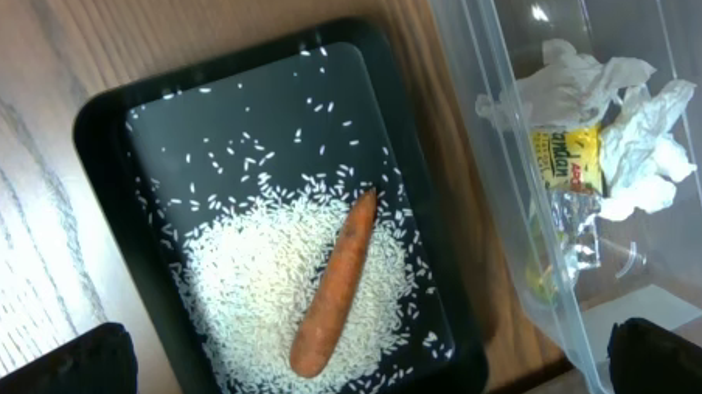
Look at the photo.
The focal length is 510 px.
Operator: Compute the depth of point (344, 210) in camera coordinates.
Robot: around 35.0 centimetres
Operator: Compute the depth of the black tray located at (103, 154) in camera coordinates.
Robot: around 31.1 centimetres
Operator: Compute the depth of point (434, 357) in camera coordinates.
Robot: around 38.4 centimetres
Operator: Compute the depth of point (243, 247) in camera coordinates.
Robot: around 34.3 centimetres
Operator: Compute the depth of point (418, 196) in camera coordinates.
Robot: around 35.5 centimetres
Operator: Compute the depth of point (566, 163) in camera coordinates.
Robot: around 36.5 centimetres
